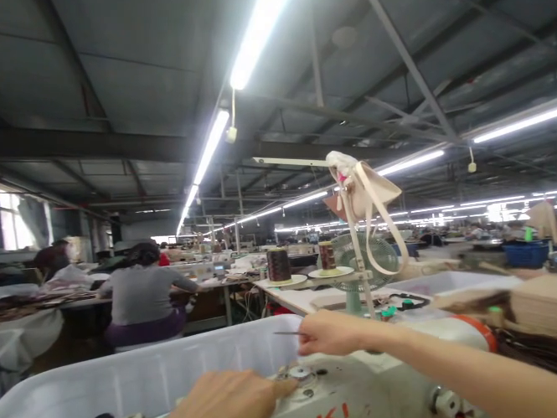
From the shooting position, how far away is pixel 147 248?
198.5 centimetres

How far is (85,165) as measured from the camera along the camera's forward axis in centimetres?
751.4

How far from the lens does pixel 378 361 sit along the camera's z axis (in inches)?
11.64

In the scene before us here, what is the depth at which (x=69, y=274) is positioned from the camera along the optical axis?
264.1 centimetres

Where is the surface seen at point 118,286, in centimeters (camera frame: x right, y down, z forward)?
(-95.7, 64.0, 170.8)

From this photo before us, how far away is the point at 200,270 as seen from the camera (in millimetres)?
2361

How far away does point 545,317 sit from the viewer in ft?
2.006

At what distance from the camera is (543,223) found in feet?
4.937

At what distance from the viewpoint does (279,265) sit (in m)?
0.650

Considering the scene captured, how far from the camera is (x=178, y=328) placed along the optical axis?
183.1 cm
